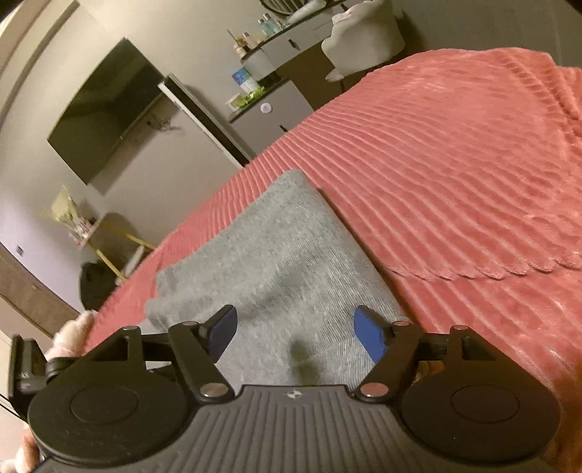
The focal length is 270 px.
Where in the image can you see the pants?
(276,262)

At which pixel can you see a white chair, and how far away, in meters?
[364, 40], 0.946 meters

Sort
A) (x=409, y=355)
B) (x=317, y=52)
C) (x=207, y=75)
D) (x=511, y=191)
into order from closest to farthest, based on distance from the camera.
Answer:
(x=409, y=355)
(x=511, y=191)
(x=317, y=52)
(x=207, y=75)

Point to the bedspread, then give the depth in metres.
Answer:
[455, 164], 0.215 metres

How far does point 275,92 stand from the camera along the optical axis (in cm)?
123.9

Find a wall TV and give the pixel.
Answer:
[106, 109]

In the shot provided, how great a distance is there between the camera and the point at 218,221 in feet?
1.57

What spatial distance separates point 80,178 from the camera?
1489 mm

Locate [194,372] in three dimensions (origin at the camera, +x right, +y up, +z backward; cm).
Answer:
(-2.6, -3.3, -6.3)

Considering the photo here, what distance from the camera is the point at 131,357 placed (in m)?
0.06

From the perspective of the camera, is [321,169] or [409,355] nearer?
[409,355]

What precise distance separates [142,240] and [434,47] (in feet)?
7.85

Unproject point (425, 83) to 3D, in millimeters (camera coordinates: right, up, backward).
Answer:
(206, 257, -337)

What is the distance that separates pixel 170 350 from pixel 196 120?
5.233 feet

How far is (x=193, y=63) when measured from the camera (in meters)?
1.33

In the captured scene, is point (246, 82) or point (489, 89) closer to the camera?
point (489, 89)

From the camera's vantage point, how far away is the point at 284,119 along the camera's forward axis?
4.345 feet

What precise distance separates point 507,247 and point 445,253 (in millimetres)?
48

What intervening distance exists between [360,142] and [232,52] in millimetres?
1522

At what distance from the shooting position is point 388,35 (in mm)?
942

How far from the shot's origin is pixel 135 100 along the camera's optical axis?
135.4 centimetres
